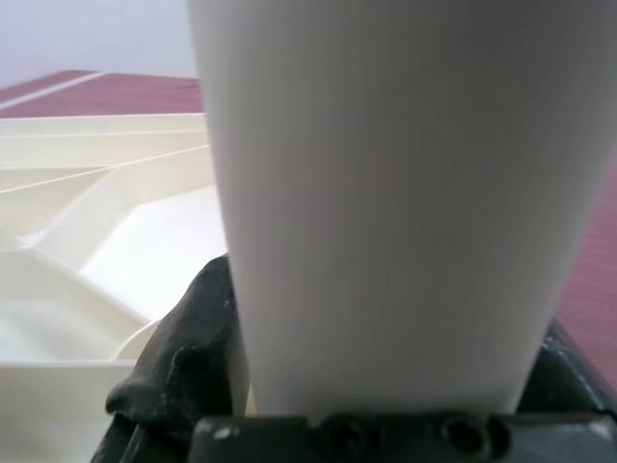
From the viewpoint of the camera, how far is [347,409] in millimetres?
71

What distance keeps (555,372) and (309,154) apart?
5.7 cm

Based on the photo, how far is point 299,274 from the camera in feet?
0.203

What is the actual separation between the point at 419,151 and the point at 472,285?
24 mm

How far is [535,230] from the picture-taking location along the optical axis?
0.057 m

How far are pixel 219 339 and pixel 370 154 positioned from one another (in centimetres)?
4.1

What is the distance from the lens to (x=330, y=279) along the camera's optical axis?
0.198 ft

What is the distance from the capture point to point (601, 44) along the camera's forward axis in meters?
0.047

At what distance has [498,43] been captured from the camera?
0.147ft

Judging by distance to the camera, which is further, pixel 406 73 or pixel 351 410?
pixel 351 410

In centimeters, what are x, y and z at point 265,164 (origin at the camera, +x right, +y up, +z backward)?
(-0.6, 0.9, -5.7)

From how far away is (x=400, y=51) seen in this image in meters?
0.046

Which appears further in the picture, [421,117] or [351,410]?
[351,410]

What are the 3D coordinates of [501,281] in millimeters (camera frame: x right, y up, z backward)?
(30, -8, -60)

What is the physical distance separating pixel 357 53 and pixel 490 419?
0.182ft

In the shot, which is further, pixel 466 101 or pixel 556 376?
pixel 556 376

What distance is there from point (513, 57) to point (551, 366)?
0.053m

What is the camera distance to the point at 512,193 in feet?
0.174

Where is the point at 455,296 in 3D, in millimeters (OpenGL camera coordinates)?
(23, -11, -61)

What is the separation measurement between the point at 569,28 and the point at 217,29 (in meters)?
0.043

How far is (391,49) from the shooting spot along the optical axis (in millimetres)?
46
